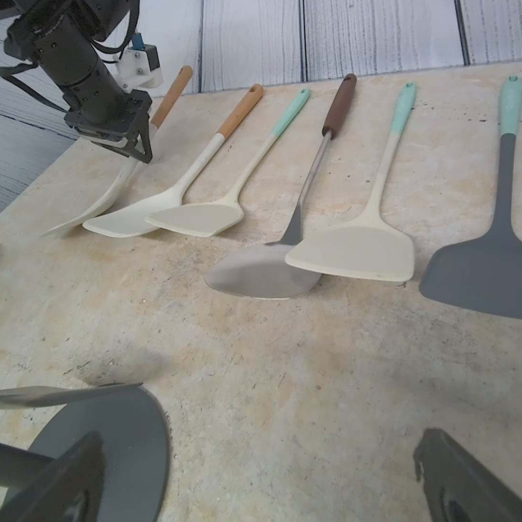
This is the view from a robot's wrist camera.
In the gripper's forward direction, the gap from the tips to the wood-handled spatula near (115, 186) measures 38.6 cm.
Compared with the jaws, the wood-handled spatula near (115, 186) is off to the left.
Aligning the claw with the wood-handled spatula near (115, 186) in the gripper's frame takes 21.9 cm left and 3.7 cm down.
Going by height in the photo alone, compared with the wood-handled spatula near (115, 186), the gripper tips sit lower.
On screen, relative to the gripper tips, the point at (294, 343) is higher.
